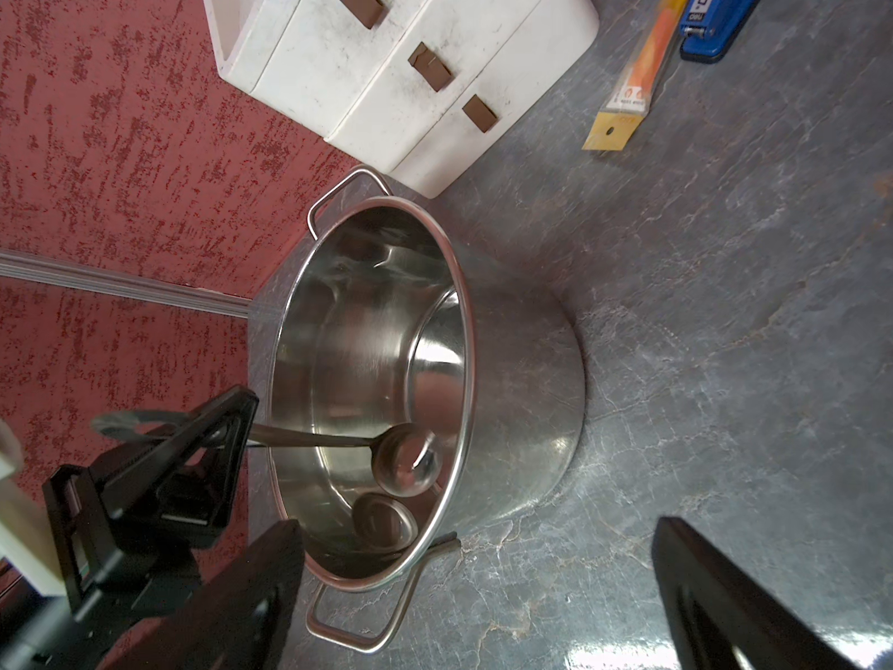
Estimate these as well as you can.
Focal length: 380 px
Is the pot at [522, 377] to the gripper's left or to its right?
right
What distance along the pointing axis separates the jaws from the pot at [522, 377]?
14.1cm
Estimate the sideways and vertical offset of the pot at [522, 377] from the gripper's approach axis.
right by 3.0cm, then down by 4.6cm
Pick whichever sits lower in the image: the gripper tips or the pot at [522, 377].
the gripper tips
